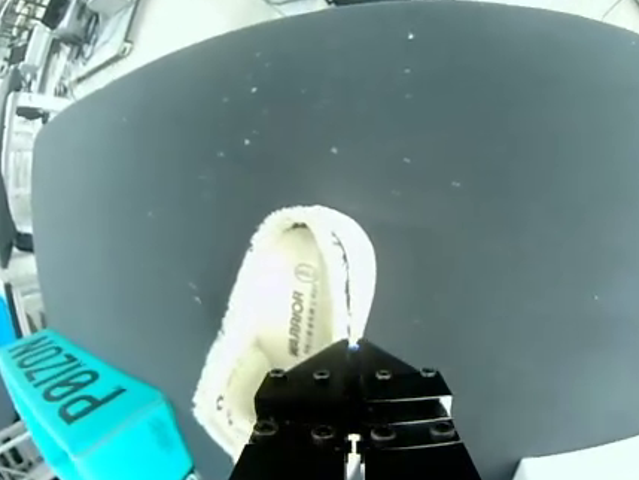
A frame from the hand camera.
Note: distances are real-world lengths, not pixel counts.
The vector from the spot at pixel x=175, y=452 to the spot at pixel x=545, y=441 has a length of 42 cm.
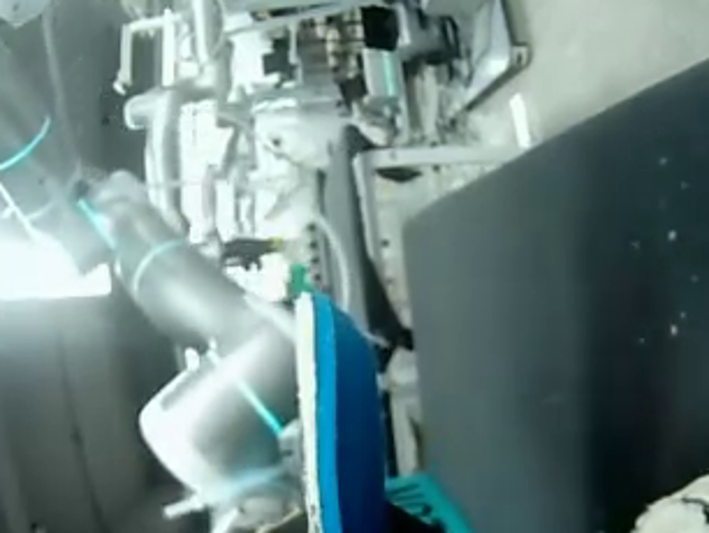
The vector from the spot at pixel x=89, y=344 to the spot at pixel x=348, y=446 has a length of 428 cm.
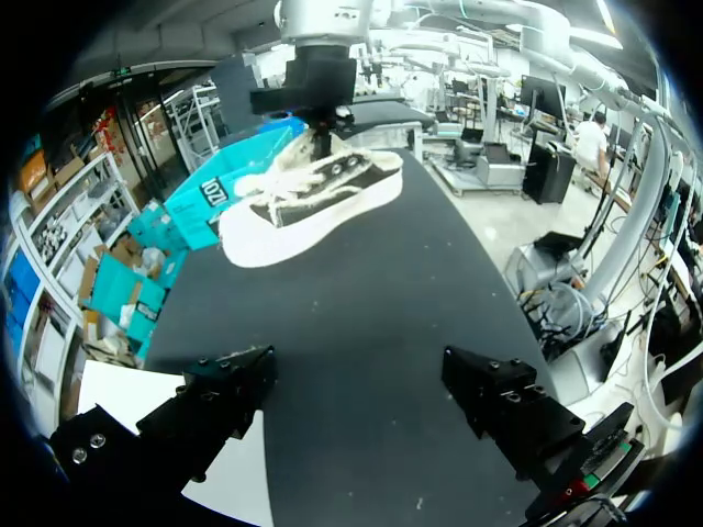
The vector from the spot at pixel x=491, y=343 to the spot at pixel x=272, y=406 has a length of 29 cm.
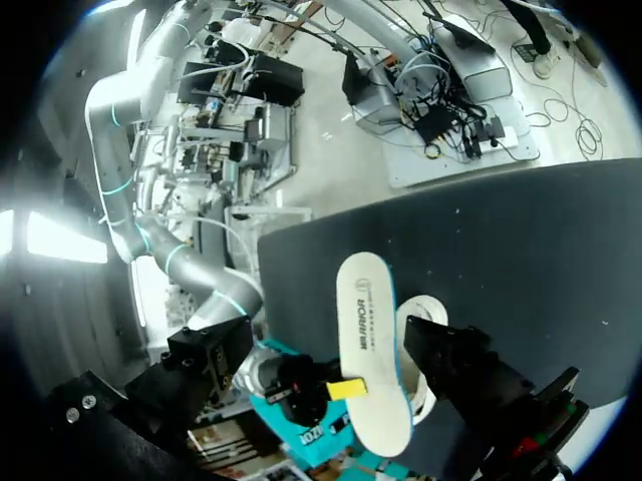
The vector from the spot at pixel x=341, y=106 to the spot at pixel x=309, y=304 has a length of 144 cm.
